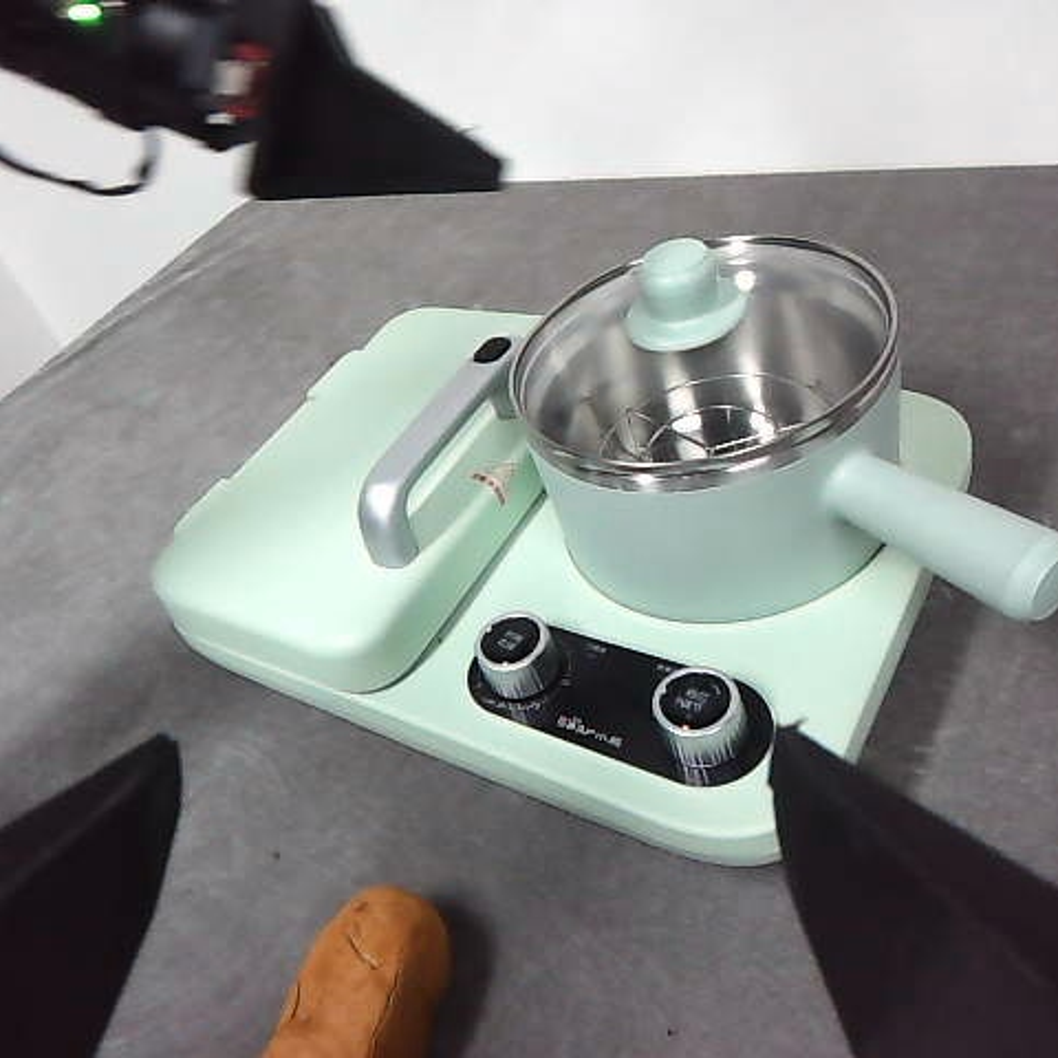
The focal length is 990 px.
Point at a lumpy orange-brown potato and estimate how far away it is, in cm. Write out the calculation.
Location: (364, 984)
Opposite edges: (303, 963), (436, 1008)
Size in pixels = √((436 - 303)² + (1008 - 963)²) = 140 px
Real size ≈ 5.4 cm
Distance = focal length × real size / size in pixels = 990 × 5.4 / 140 = 38.2 cm
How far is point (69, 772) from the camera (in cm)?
55.9
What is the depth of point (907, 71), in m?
0.694
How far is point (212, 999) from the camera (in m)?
0.432
